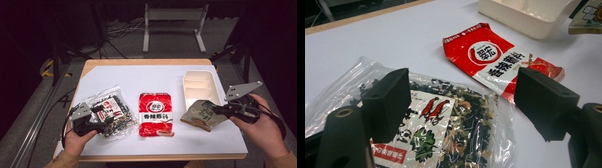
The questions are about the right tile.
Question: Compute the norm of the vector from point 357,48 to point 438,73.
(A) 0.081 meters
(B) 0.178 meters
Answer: (B)

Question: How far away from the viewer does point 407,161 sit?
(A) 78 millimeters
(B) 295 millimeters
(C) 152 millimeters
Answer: (C)

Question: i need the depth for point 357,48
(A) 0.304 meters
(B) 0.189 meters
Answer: (A)

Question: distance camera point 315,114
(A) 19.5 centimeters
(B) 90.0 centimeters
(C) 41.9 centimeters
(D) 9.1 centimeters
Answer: (A)

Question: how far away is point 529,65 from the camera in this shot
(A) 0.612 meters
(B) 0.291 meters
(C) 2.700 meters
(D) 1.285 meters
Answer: (B)

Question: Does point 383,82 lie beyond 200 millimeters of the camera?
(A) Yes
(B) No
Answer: (B)

